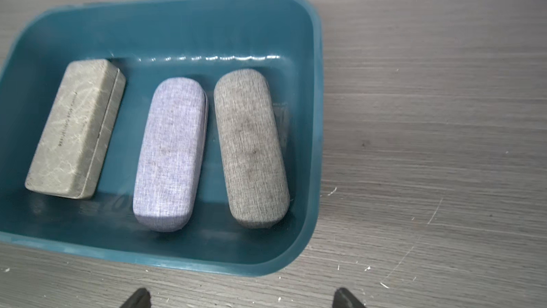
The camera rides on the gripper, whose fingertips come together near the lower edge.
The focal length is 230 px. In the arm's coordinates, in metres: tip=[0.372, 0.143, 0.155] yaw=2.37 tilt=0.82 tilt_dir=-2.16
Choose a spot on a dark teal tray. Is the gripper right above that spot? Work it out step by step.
Dark teal tray: pixel (178, 262)
Going straight down, the gripper lands at: (278, 273)
Gap right in the image ≈ -0.066 m
Gap up in the image ≈ 0.011 m
Image right, in the arm's axes = (cos(yaw), sin(yaw)) = (cos(2.37), sin(2.37)) = (-0.717, 0.697)
Image up, in the arm's axes = (-sin(yaw), cos(yaw)) = (-0.697, -0.717)
Move = gap right · image right + gap up · image up = -0.066 · (-0.717, 0.697) + 0.011 · (-0.697, -0.717) = (0.040, -0.054) m
New position = tip + move = (0.372, 0.143) + (0.040, -0.054) = (0.412, 0.089) m
Length of the move = √(0.040² + (-0.054)²) = 0.067 m
Lined up (within 0.02 m)? 0.067 ≥ 0.02, so no
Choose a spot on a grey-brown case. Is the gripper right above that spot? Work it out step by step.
Grey-brown case: pixel (251, 148)
Going straight down, the gripper lands at: (278, 273)
Gap right in the image ≈ -0.017 m
Gap up in the image ≈ 0.102 m
Image right, in the arm's axes = (cos(yaw), sin(yaw)) = (cos(2.37), sin(2.37)) = (-0.717, 0.697)
Image up, in the arm's axes = (-sin(yaw), cos(yaw)) = (-0.697, -0.717)
Move = gap right · image right + gap up · image up = -0.017 · (-0.717, 0.697) + 0.102 · (-0.697, -0.717) = (-0.059, -0.085) m
New position = tip + move = (0.372, 0.143) + (-0.059, -0.085) = (0.313, 0.058) m
Length of the move = √((-0.059)² + (-0.085)²) = 0.103 m
Lined up (within 0.02 m)? 0.103 ≥ 0.02, so no
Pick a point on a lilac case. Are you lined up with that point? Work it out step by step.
Lilac case: pixel (169, 154)
Going straight down, the gripper lands at: (278, 273)
Gap right in the image ≈ -0.100 m
Gap up in the image ≈ 0.103 m
Image right, in the arm's axes = (cos(yaw), sin(yaw)) = (cos(2.37), sin(2.37)) = (-0.717, 0.697)
Image up, in the arm's axes = (-sin(yaw), cos(yaw)) = (-0.697, -0.717)
Move = gap right · image right + gap up · image up = -0.100 · (-0.717, 0.697) + 0.103 · (-0.697, -0.717) = (0.000, -0.144) m
New position = tip + move = (0.372, 0.143) + (0.000, -0.144) = (0.372, -0.001) m
Length of the move = √(0.000² + (-0.144)²) = 0.144 m
Lined up (within 0.02 m)? 0.144 ≥ 0.02, so no
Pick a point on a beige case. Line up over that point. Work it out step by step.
Beige case: pixel (75, 129)
Going straight down, the gripper lands at: (278, 273)
Gap right in the image ≈ -0.209 m
Gap up in the image ≈ 0.133 m
Image right, in the arm's axes = (cos(yaw), sin(yaw)) = (cos(2.37), sin(2.37)) = (-0.717, 0.697)
Image up, in the arm's axes = (-sin(yaw), cos(yaw)) = (-0.697, -0.717)
Move = gap right · image right + gap up · image up = -0.209 · (-0.717, 0.697) + 0.133 · (-0.697, -0.717) = (0.057, -0.241) m
New position = tip + move = (0.372, 0.143) + (0.057, -0.241) = (0.429, -0.098) m
Length of the move = √(0.057² + (-0.241)²) = 0.248 m
Lined up before the move (within 0.02 m)? 0.248 ≥ 0.02, so no
